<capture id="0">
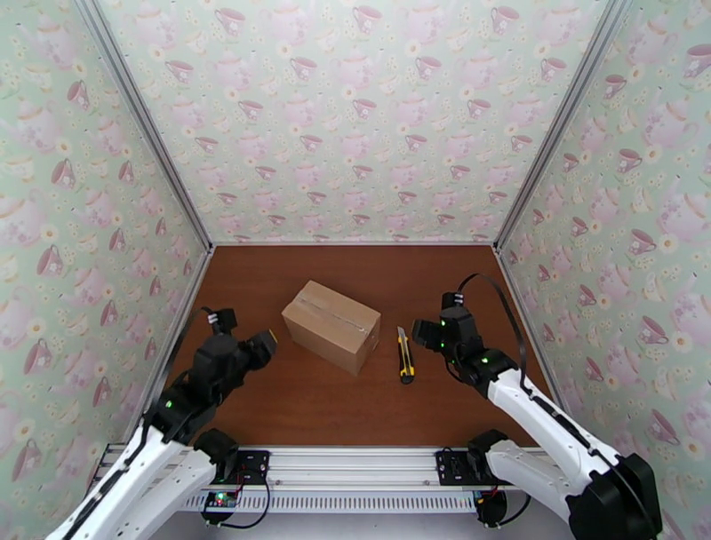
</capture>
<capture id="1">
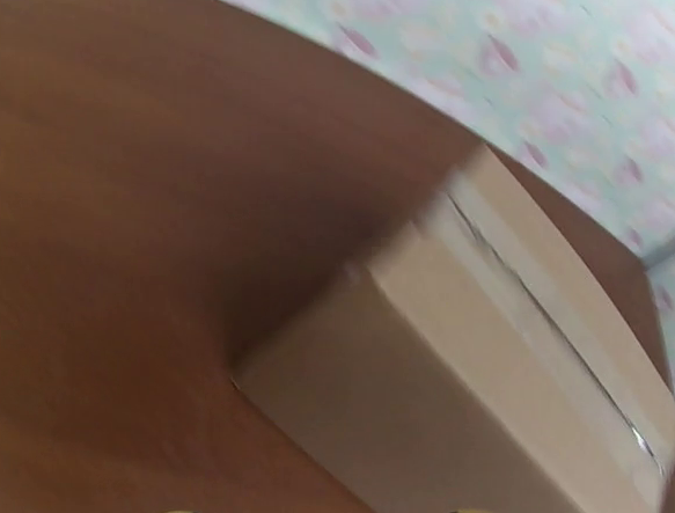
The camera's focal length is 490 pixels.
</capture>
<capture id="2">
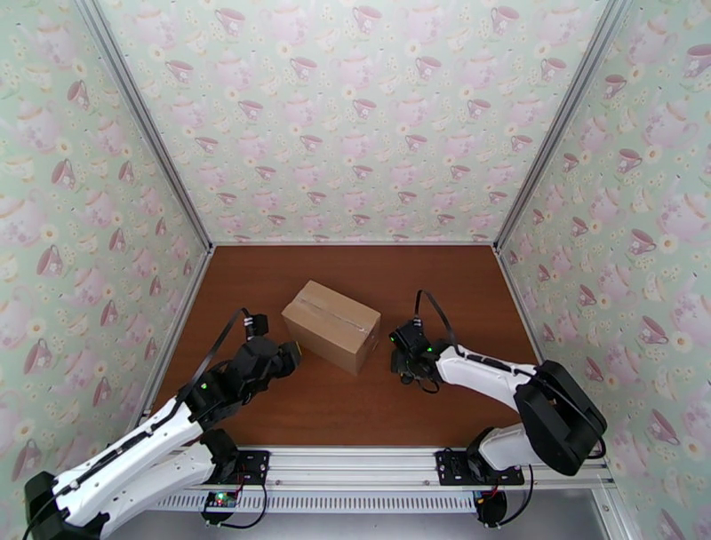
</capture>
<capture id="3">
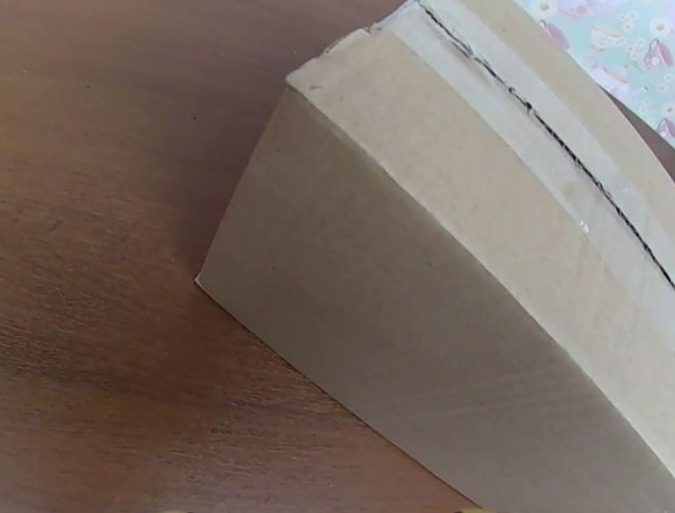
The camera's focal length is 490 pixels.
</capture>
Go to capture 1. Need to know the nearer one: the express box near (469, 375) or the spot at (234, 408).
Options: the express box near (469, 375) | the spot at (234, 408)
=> the express box near (469, 375)
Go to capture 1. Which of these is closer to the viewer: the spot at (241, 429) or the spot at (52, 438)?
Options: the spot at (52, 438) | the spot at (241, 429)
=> the spot at (52, 438)
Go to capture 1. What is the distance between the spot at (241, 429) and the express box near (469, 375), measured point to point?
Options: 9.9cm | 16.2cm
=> 16.2cm
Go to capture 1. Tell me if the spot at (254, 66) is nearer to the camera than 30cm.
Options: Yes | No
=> No
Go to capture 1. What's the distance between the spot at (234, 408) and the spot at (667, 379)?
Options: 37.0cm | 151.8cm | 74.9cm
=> 74.9cm
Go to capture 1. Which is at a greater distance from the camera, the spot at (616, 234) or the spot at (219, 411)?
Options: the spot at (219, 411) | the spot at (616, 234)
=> the spot at (616, 234)
